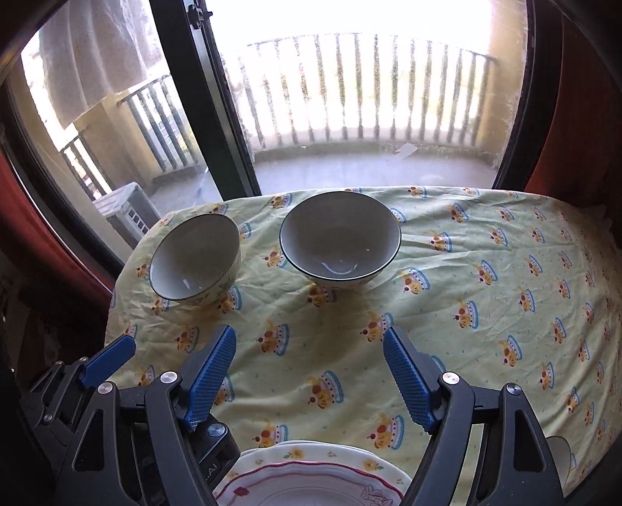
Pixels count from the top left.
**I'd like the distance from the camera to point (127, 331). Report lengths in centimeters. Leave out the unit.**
27.6

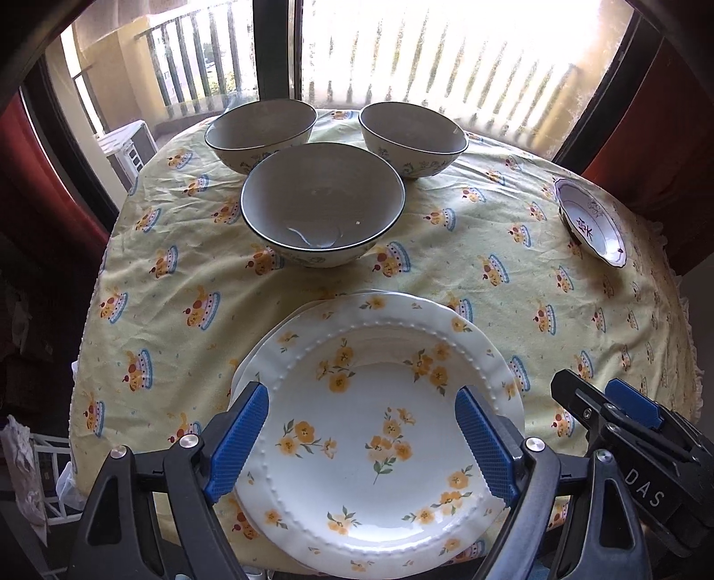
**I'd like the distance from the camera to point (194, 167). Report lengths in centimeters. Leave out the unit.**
28.6

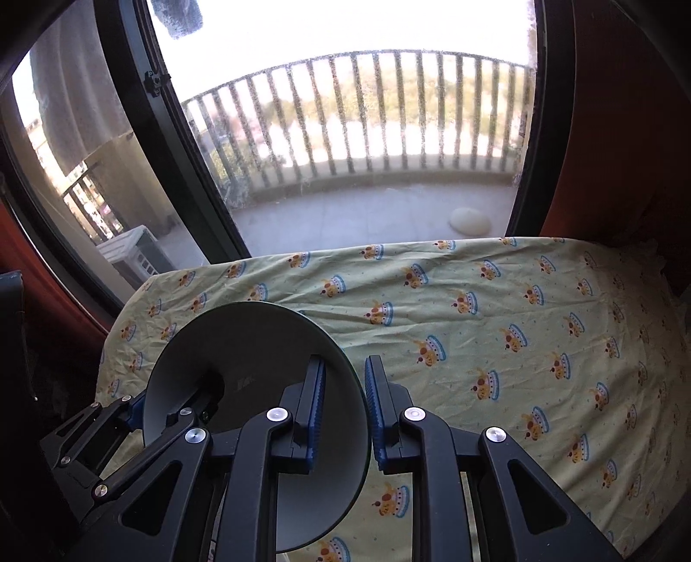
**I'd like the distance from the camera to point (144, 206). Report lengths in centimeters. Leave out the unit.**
181.1

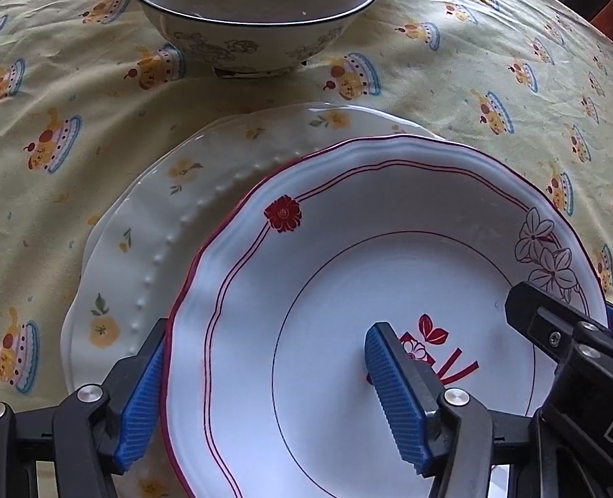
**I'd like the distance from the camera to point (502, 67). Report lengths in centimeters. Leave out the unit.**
23.8

